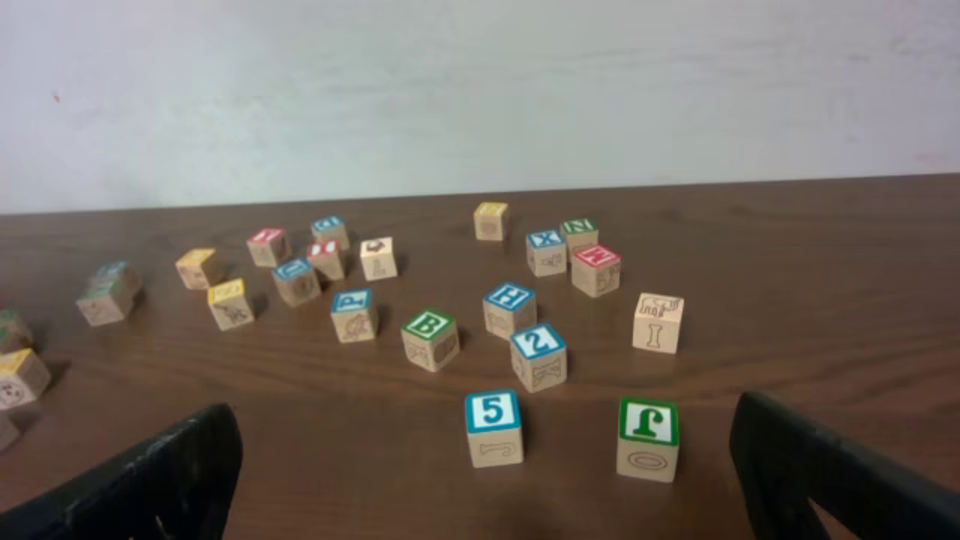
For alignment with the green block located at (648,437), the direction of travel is right.
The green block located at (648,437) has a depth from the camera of 9.9 inches.
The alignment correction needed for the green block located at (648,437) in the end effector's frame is 3.5 inches to the right and 4.4 inches down.
